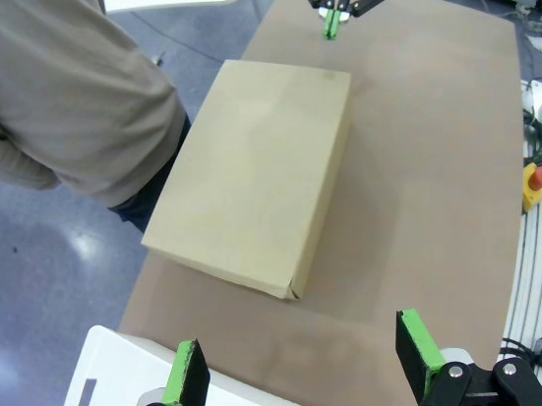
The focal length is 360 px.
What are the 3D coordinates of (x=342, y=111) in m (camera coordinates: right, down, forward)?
(0.102, -0.131, 0.493)

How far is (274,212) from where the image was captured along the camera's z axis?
44.8cm

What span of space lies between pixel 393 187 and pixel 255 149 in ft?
0.779

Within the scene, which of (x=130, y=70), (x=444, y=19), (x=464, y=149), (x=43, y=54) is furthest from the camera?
(x=444, y=19)

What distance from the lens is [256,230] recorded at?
0.443 meters

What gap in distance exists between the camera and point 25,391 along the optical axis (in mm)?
1482

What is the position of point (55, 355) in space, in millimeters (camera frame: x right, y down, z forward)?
(-1144, 794, 1527)

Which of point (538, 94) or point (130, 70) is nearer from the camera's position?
point (130, 70)

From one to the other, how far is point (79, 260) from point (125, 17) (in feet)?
5.936

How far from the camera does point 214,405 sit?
1.520ft

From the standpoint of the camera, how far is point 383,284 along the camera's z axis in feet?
1.657

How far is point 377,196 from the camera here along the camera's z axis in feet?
1.834

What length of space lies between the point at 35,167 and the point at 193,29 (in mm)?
1811

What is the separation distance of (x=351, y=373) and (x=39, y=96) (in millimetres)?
642

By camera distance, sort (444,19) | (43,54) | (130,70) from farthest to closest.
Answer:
(444,19)
(130,70)
(43,54)

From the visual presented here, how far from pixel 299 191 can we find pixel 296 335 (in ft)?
0.702

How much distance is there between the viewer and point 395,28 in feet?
2.280

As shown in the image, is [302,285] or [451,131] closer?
[302,285]

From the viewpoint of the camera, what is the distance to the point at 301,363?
482 mm

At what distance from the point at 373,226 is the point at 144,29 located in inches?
91.35

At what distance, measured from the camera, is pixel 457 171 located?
551mm

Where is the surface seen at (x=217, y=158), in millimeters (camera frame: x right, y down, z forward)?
(-74, -62, 494)
